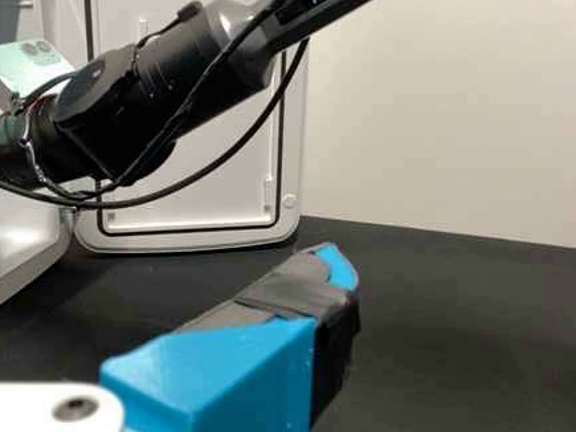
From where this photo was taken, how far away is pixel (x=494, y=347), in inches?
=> About 21.3 inches
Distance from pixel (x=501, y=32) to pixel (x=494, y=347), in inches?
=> About 16.1 inches
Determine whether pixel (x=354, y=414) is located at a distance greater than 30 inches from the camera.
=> No
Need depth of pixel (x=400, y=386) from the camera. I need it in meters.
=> About 0.473 meters
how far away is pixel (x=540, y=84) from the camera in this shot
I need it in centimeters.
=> About 76.3 centimeters
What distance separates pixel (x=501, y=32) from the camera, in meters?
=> About 0.752 meters
